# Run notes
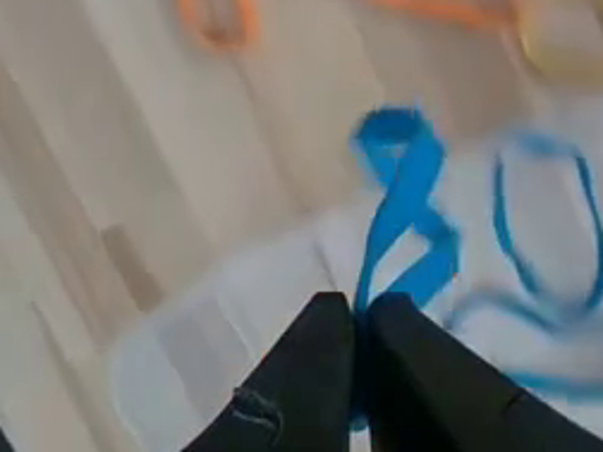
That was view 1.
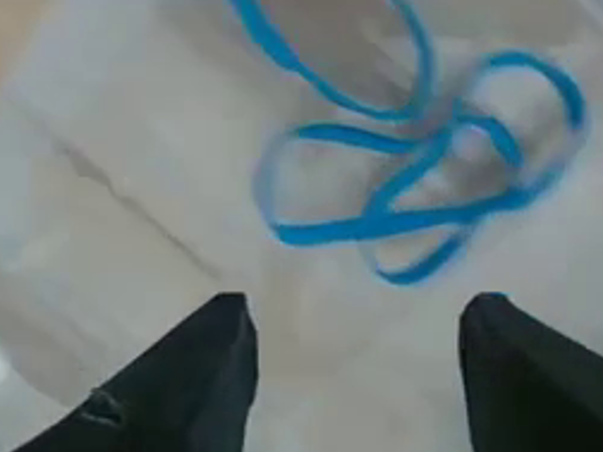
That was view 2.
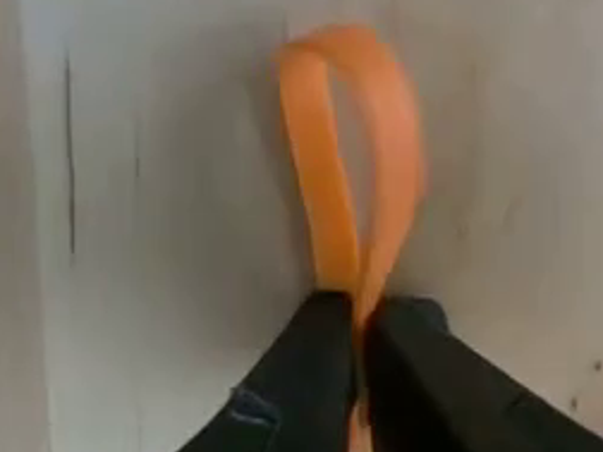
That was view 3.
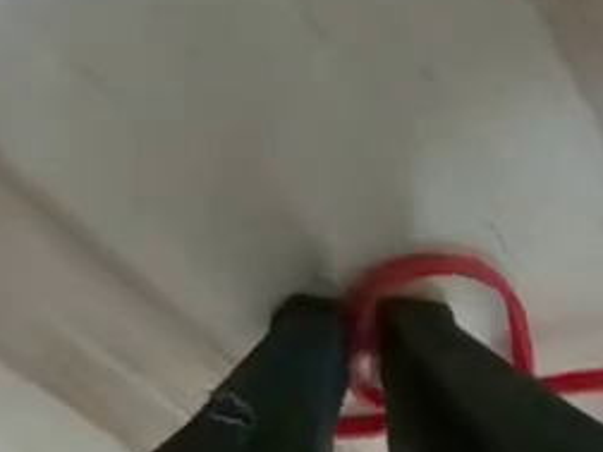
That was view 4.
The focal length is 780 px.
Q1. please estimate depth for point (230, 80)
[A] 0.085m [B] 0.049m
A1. [A] 0.085m

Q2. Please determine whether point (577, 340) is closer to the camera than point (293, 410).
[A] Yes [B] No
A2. [B] No

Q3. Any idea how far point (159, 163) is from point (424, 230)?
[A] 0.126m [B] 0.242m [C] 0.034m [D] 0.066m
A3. [C] 0.034m

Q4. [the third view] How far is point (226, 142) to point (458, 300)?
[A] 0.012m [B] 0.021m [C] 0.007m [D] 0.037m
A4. [D] 0.037m

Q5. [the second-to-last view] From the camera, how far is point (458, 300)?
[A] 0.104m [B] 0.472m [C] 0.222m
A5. [A] 0.104m

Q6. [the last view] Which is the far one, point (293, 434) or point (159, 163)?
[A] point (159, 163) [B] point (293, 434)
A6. [A] point (159, 163)

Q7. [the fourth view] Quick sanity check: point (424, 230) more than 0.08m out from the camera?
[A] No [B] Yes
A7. [B] Yes

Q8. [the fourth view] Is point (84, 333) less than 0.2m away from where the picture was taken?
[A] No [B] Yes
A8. [B] Yes

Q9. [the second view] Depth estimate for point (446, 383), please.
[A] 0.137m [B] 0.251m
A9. [B] 0.251m

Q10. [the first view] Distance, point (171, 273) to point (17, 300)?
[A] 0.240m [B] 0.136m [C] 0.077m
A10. [C] 0.077m

